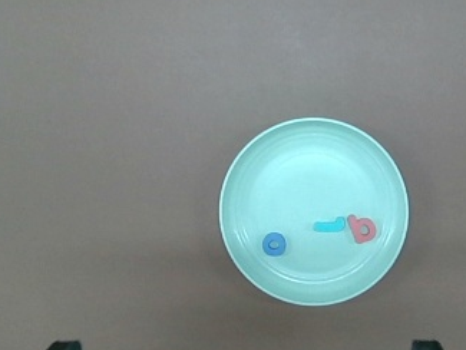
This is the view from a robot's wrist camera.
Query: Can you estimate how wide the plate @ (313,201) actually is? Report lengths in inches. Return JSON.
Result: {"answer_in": 7.7}
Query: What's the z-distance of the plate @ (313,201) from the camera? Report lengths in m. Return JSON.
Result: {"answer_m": 0.600}
